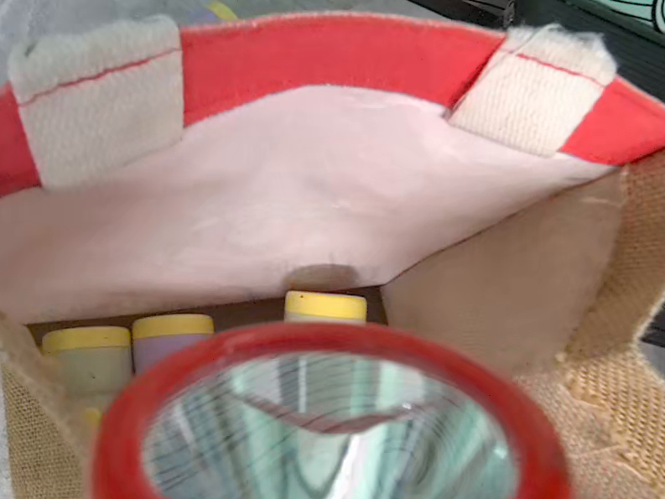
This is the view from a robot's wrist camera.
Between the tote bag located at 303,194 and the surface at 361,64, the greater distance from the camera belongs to the tote bag located at 303,194.
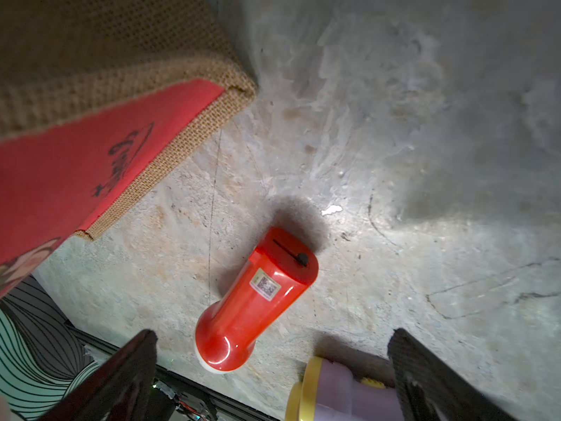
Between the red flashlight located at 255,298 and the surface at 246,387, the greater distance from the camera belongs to the surface at 246,387.
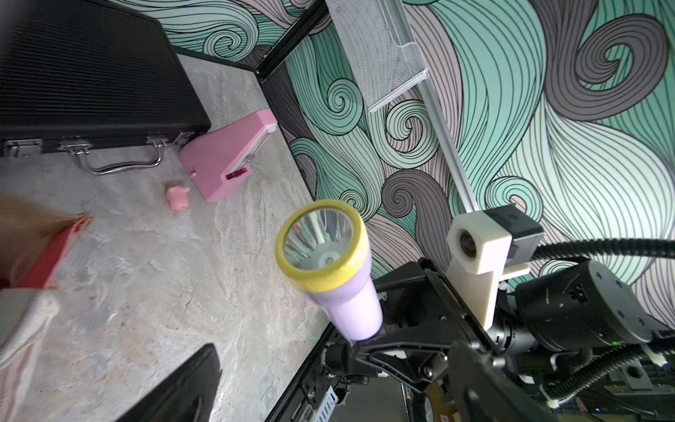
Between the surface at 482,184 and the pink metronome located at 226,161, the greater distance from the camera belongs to the surface at 482,184.
